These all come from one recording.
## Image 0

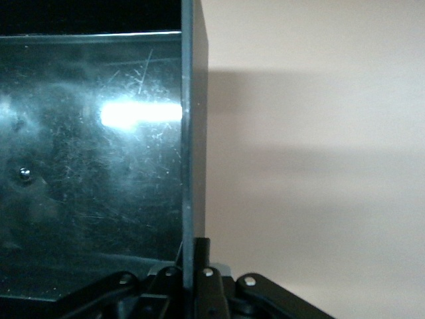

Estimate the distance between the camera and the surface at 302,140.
0.310 metres

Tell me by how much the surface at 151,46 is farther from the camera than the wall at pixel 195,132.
0.090 metres

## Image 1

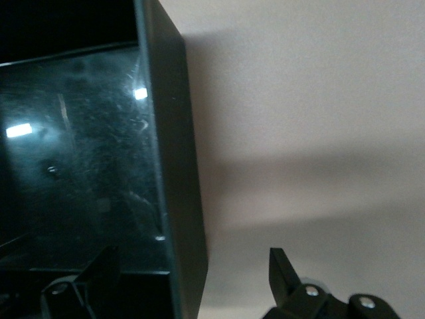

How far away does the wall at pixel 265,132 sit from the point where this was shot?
0.225 metres

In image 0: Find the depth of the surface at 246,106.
0.308 metres

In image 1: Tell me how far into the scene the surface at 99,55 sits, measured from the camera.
0.243 metres

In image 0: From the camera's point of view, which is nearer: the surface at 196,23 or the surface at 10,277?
The surface at 196,23

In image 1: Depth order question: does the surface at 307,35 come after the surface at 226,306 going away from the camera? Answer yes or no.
No

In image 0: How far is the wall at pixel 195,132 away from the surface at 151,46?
0.125 metres

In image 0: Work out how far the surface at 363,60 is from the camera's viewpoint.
0.293 metres

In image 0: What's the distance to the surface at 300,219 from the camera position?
0.325 metres

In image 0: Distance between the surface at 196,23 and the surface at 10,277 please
0.274 metres

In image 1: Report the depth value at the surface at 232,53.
0.222 metres

